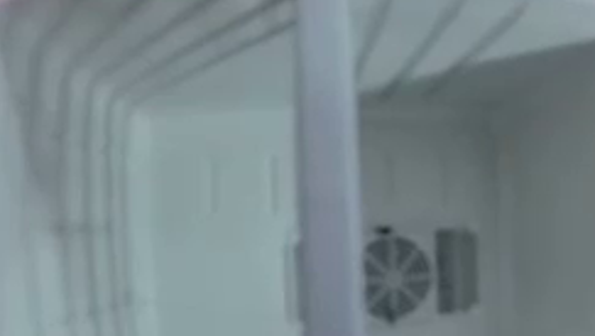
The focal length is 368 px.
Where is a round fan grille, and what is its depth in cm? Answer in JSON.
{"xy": [397, 273], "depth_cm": 35.3}
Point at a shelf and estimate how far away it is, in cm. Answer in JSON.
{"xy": [326, 153], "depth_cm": 7.4}
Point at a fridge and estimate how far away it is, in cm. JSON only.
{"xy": [27, 226], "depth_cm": 17.9}
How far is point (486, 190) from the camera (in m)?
0.367
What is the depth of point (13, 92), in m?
0.163
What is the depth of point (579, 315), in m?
0.261
